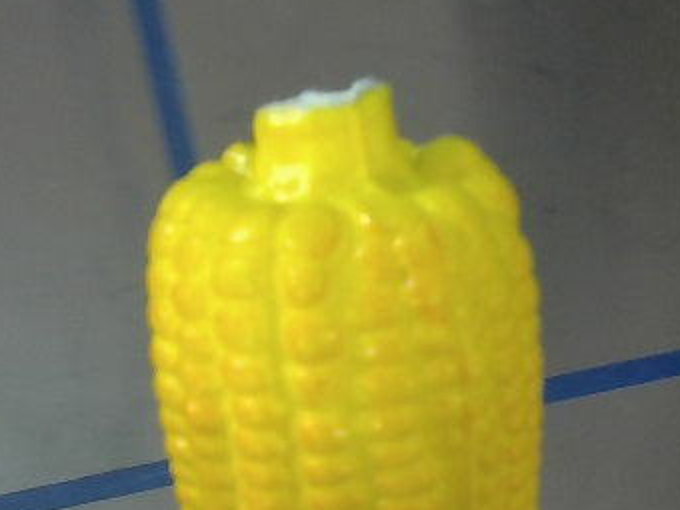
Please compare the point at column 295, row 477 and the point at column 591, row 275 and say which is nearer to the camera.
the point at column 295, row 477
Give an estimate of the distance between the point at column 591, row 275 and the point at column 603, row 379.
0.040 meters
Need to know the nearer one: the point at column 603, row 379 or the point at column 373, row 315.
the point at column 373, row 315
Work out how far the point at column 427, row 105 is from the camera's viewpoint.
0.332 meters
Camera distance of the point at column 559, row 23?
0.335 meters
